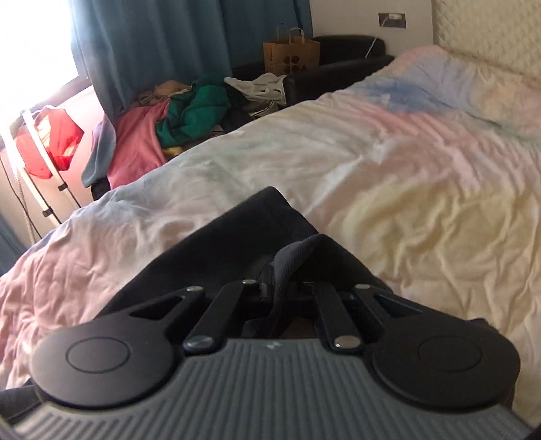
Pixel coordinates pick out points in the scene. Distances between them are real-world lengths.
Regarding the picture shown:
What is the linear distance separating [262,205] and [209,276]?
98 millimetres

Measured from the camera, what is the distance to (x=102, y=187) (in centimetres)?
85.0

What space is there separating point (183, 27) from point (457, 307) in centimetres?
150.6

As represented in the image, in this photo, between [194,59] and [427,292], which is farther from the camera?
[194,59]

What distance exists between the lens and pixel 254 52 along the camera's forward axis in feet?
4.305

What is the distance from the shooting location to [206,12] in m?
1.016

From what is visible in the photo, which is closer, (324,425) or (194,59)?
(324,425)

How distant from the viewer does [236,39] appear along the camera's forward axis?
1.206 meters

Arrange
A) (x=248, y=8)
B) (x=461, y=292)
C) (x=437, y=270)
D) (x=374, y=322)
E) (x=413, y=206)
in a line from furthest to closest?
(x=248, y=8) > (x=413, y=206) > (x=437, y=270) > (x=461, y=292) > (x=374, y=322)

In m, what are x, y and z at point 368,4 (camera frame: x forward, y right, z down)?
(0.958, 0.506, -1.132)

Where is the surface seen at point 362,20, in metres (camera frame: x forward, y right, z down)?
(1.060, 0.495, -1.082)

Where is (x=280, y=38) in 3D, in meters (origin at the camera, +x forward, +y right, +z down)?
(1.299, 0.034, -1.074)

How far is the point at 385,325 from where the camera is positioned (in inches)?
2.39

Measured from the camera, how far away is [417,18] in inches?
31.34

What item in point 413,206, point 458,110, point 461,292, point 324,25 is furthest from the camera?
point 324,25

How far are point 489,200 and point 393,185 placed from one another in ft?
0.516

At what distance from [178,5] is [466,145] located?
1411 millimetres

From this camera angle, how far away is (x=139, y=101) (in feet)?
3.284

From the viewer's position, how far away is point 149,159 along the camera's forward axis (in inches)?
32.90

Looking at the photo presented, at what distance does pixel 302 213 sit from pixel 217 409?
274mm

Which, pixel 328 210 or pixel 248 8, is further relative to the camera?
pixel 248 8

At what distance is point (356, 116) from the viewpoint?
47.1 cm
